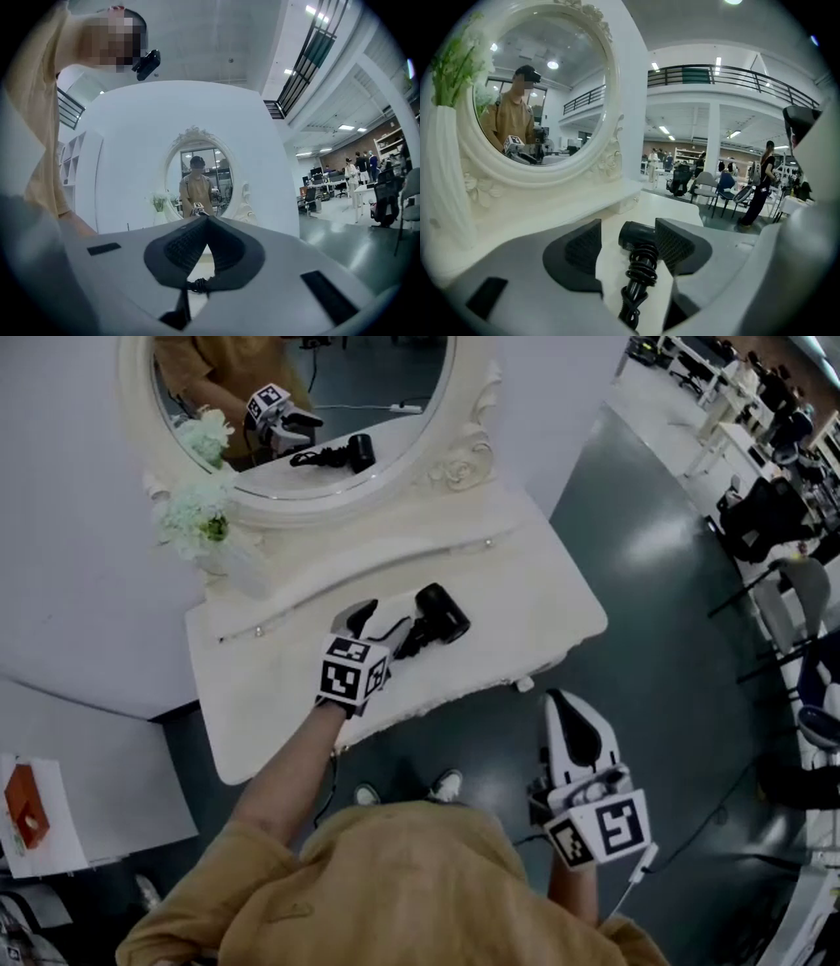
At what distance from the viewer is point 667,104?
7.601 feet

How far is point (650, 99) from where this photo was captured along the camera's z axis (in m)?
2.463

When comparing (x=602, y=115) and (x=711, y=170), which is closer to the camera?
(x=602, y=115)

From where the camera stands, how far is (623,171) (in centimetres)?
55.8

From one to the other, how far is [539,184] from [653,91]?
3.153 metres

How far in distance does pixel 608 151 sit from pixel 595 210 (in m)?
0.241

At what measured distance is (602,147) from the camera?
37.7cm

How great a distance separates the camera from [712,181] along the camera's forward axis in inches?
66.02

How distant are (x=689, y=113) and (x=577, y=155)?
133.50 inches

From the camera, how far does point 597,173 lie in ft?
1.259

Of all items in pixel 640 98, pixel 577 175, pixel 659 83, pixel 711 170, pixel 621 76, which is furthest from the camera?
pixel 659 83

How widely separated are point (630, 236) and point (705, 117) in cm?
376.2

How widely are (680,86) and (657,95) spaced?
65.8 centimetres

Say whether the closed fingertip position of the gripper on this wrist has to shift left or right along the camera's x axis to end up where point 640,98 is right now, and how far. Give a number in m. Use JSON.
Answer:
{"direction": "right", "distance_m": 0.065}

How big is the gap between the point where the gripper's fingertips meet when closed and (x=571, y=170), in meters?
0.264

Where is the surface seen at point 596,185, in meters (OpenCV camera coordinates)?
(-0.135, 0.072, 0.389)

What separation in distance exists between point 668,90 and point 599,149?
2857mm

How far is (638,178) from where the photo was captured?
81.5cm

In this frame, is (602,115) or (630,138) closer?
(602,115)

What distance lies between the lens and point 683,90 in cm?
192.2

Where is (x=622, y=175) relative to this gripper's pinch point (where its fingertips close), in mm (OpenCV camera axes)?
(-49, -15, 416)

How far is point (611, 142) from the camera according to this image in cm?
41.6

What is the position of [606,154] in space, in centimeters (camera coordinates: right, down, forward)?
(-9.9, -6.0, 40.0)

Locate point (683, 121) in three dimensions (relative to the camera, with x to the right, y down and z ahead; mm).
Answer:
(2048, -1772, 3288)

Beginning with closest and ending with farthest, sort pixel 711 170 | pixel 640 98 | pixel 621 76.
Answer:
pixel 621 76, pixel 640 98, pixel 711 170

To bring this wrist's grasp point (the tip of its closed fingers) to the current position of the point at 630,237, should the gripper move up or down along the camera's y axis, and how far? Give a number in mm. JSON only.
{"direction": "down", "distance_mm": 107}

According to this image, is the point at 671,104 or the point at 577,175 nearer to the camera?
the point at 577,175
